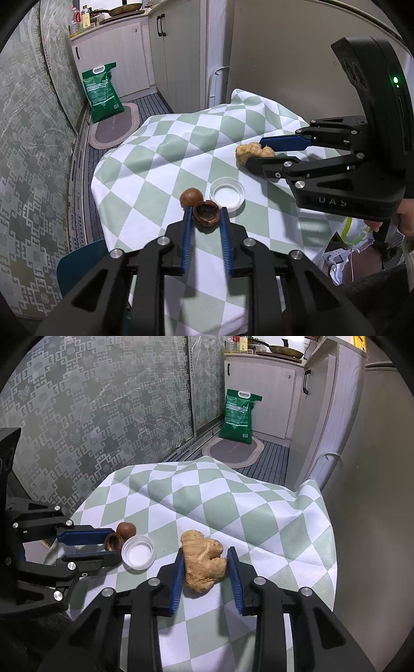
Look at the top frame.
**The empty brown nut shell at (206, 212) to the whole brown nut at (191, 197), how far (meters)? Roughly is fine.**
Around 0.02 m, point to point.

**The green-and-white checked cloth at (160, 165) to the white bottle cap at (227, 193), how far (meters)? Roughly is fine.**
Around 0.07 m, point to point.

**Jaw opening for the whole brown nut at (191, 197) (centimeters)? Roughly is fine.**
2 cm or so.

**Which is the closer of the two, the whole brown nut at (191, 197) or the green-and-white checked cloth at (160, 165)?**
The closer one is the whole brown nut.

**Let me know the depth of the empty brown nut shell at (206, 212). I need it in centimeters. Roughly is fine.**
It's about 12 cm away.

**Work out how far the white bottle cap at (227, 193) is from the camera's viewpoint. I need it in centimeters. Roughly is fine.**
It's about 14 cm away.

